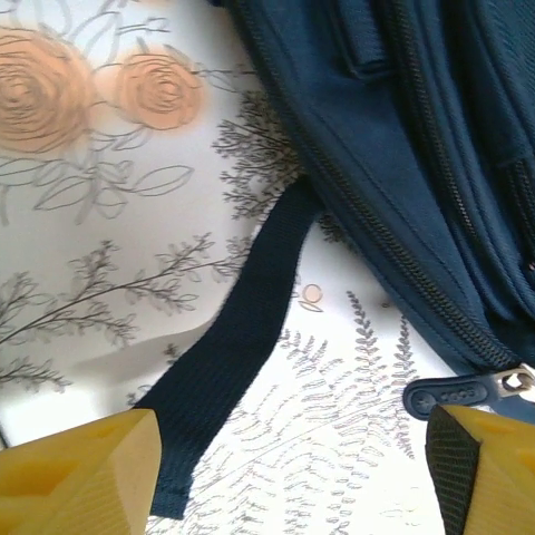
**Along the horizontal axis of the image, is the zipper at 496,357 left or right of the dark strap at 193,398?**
right

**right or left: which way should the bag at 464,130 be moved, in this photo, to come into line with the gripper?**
left

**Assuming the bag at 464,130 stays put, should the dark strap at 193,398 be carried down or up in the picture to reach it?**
up

